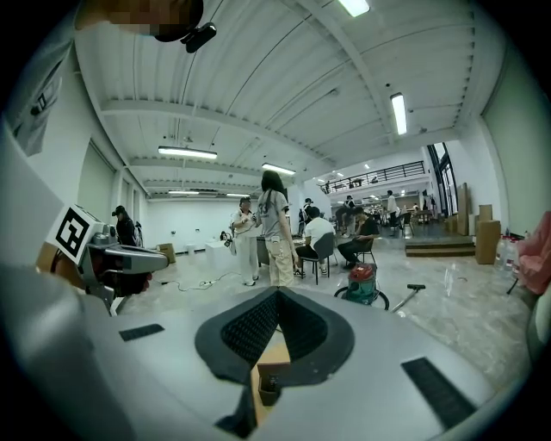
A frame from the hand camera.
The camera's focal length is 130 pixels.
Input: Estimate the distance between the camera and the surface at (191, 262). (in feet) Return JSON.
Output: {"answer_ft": 12.2}
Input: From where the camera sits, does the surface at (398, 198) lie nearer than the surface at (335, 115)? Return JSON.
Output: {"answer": false}
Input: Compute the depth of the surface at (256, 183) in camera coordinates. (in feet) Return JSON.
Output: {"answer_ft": 17.9}
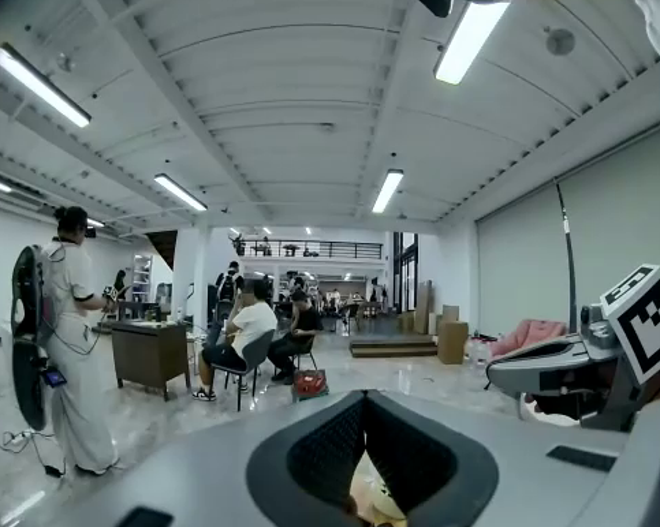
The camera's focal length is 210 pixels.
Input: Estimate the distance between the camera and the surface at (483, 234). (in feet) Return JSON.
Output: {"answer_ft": 10.2}
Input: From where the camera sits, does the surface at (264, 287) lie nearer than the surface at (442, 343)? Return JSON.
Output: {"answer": true}
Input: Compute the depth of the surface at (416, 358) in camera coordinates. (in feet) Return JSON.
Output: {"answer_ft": 10.8}
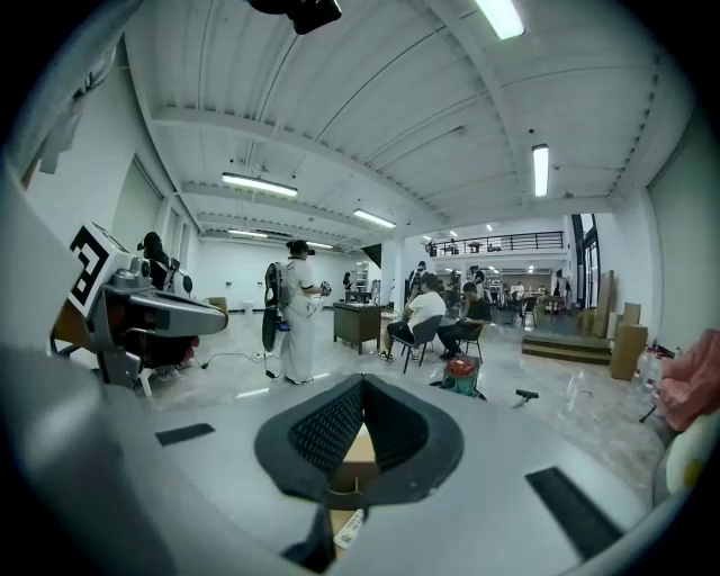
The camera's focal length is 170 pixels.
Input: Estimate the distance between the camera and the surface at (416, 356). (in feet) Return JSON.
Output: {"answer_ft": 7.7}
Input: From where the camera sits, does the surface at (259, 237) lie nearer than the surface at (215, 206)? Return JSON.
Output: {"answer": false}
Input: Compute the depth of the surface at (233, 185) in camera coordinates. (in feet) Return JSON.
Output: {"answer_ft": 7.9}
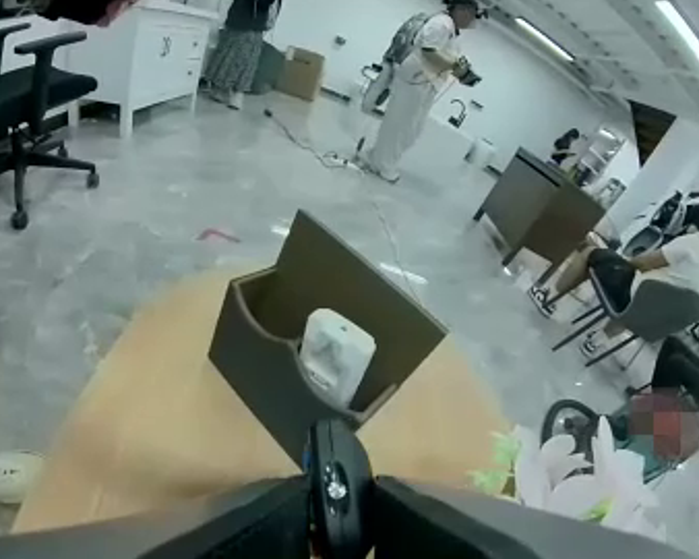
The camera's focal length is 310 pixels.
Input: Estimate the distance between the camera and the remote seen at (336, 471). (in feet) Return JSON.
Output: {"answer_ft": 0.3}
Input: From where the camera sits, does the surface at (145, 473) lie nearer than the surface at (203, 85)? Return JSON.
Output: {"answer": true}
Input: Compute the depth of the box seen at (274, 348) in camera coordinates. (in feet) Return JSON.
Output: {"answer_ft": 0.8}
